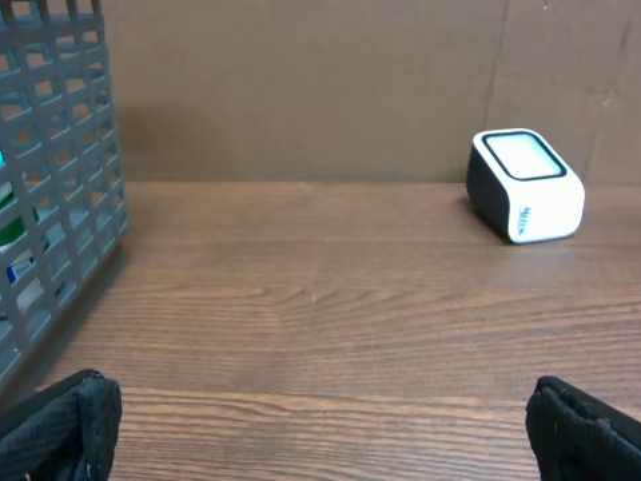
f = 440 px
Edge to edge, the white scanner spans 12.3 cm.
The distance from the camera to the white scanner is 44.7 cm.
